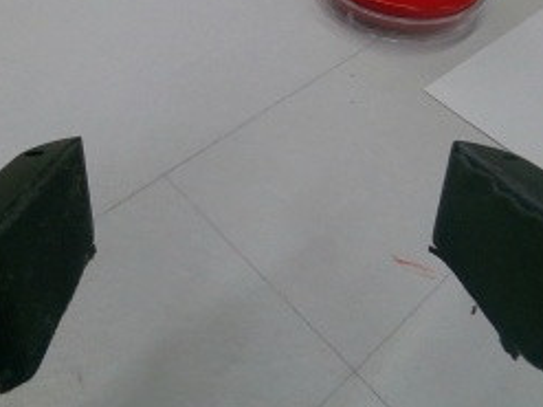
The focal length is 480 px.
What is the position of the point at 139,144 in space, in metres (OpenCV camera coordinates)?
(-0.050, -0.023, 0.179)

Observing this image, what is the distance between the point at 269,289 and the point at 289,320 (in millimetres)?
12

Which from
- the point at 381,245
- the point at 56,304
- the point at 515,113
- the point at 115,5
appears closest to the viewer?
the point at 56,304

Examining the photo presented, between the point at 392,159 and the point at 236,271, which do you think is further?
the point at 392,159

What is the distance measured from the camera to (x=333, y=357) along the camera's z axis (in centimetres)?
14.0

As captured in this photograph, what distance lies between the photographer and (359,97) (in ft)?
0.665

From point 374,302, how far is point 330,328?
1.7 cm

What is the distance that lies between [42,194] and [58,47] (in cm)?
14.8

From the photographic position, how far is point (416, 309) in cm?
15.1

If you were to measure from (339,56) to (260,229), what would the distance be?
3.86 inches

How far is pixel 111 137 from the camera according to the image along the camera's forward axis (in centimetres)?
17.9

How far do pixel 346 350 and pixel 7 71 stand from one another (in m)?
0.175

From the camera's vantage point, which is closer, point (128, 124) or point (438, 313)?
point (438, 313)

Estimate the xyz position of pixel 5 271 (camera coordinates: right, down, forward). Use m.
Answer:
(-0.042, 0.011, 0.072)

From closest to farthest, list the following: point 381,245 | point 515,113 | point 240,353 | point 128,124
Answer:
point 240,353
point 381,245
point 128,124
point 515,113

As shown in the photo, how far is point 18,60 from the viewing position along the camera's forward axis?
19.9 cm

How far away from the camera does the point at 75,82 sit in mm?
194

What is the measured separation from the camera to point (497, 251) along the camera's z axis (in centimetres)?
8.0

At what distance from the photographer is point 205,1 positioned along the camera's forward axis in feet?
0.762

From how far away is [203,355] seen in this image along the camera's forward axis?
5.38 inches

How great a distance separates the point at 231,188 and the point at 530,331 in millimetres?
114

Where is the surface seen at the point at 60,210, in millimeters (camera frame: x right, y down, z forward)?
(-43, 1, 93)
